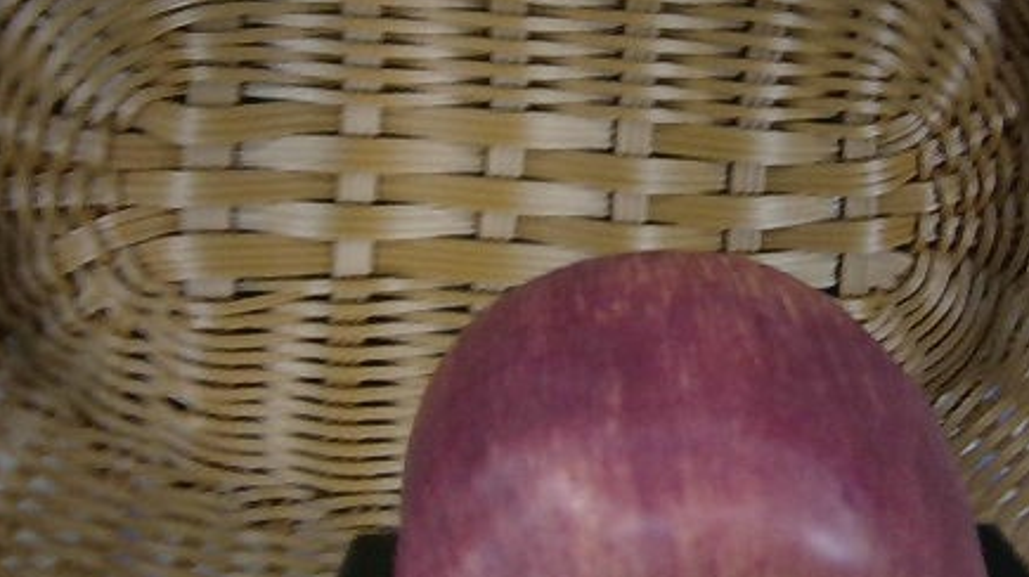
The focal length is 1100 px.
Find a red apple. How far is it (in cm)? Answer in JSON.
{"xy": [687, 521], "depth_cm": 11.3}
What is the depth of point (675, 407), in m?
0.122
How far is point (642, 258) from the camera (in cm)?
15.3
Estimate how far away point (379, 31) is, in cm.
25.5
